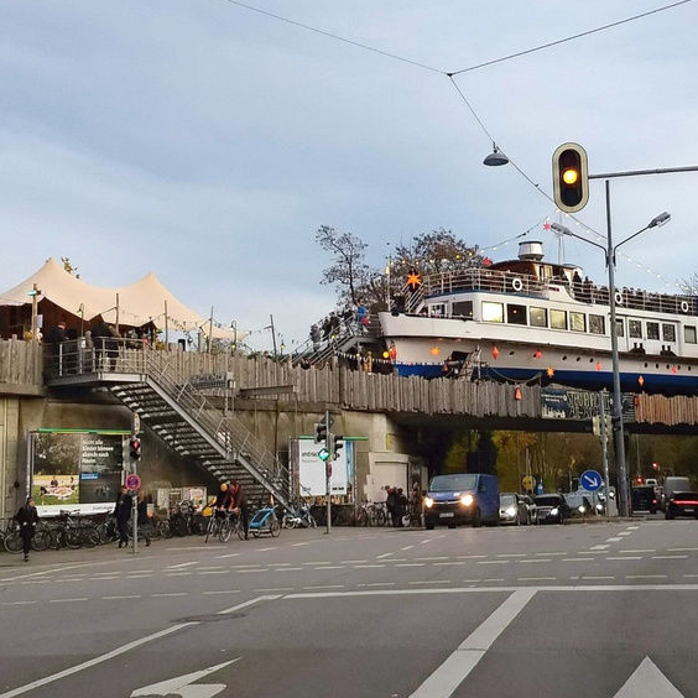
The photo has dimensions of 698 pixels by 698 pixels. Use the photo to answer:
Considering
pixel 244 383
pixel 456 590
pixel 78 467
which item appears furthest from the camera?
pixel 244 383

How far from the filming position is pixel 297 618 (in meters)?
12.8

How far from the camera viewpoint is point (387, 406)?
50396mm

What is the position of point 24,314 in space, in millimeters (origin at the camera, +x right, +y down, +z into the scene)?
(-10598, -1114, 41762)

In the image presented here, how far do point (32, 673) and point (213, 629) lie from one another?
8.27 ft

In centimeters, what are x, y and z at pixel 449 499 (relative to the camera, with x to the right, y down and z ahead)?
(320, 476, 4020)

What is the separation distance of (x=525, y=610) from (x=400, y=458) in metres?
39.7

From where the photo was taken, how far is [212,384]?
41.0m

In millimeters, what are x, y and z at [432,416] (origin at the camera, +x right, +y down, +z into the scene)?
(3466, 2793, 52572)

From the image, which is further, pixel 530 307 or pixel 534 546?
pixel 530 307

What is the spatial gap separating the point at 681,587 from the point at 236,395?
103ft

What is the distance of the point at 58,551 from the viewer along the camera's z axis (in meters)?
36.2

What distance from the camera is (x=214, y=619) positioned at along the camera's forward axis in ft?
43.5

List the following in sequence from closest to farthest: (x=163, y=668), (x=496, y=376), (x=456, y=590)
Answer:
1. (x=163, y=668)
2. (x=456, y=590)
3. (x=496, y=376)

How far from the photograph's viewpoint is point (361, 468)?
163 ft

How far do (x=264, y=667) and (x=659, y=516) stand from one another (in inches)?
2104

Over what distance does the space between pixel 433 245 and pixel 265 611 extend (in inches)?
2036

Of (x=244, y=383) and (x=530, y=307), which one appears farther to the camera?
(x=530, y=307)

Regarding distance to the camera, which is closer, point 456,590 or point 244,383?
point 456,590

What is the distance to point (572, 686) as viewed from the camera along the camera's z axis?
326 inches

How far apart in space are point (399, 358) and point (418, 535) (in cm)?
2039

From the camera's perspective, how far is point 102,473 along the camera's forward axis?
38.8m

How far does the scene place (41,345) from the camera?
38616 mm
